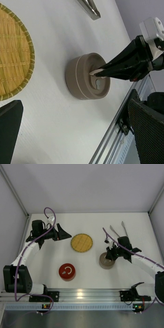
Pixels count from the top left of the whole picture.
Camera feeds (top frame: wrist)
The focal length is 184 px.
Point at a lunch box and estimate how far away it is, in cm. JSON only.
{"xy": [79, 80], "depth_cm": 43.3}
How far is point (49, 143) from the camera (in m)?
0.39
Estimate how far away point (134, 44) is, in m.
0.38
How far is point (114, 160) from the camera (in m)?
0.57
